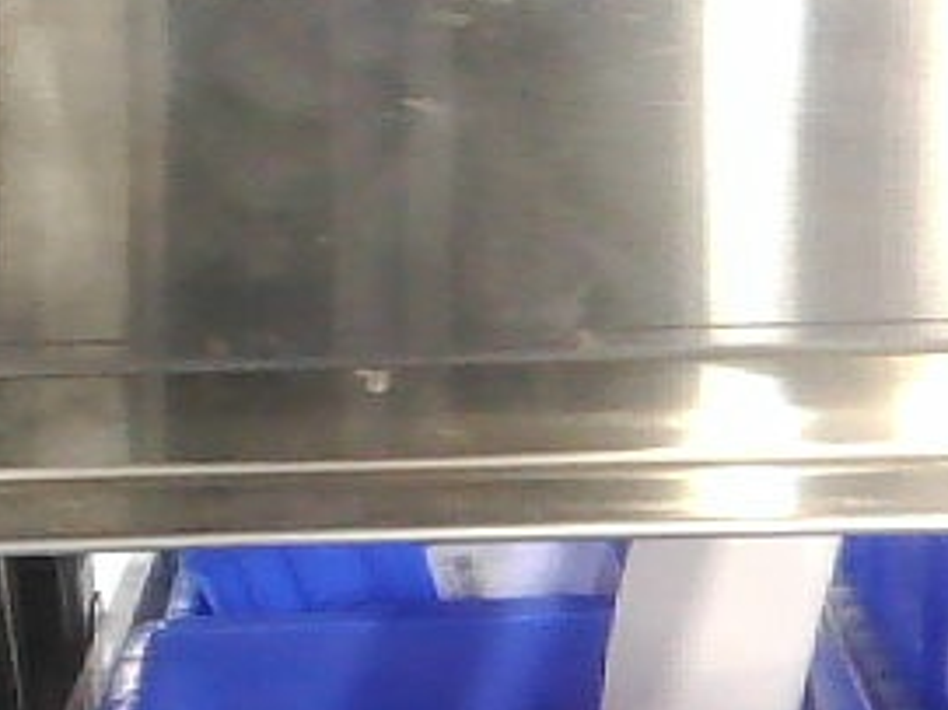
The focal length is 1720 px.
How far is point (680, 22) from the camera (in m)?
0.26
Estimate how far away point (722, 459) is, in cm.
30.9
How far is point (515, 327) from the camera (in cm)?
27.2
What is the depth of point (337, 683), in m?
0.89
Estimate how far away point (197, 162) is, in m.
0.26
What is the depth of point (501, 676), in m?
0.89
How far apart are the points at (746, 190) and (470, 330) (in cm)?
4.8
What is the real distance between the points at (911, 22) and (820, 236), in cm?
3.5
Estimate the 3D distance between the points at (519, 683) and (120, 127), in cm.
67.3
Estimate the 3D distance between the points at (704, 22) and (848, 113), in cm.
2.6
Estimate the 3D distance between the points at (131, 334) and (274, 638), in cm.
64.3
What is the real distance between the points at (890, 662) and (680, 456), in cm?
93.9
